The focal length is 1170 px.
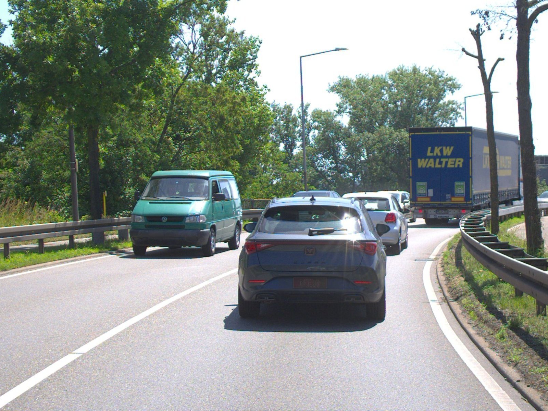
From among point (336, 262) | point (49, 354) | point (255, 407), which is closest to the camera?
point (255, 407)

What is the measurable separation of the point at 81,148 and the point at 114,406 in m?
30.1

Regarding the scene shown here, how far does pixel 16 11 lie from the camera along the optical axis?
97.8ft

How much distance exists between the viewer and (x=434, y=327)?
13133mm

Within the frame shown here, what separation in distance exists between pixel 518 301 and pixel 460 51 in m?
16.3

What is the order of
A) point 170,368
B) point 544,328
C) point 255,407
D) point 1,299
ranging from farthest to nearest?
point 1,299 > point 544,328 > point 170,368 > point 255,407

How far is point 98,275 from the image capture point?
68.0 ft

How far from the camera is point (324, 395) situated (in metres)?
8.85

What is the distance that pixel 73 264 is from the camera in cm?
2340

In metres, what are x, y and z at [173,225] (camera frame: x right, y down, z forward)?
(-2.28, 0.45, 26.59)

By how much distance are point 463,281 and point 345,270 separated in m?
5.69

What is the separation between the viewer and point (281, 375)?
9.80m

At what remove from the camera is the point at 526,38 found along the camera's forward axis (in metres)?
18.0

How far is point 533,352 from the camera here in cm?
1024

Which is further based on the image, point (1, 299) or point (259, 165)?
point (259, 165)

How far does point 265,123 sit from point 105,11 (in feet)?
72.4

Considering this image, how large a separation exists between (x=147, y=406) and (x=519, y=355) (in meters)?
3.69

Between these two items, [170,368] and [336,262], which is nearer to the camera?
[170,368]

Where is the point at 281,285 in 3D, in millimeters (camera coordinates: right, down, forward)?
(83, 860, 12702)

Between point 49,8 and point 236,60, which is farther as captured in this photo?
point 236,60

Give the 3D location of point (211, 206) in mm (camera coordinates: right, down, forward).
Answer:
(-1414, 27, 26694)

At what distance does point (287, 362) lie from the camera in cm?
1052

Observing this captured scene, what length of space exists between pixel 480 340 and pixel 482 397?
3.20 meters
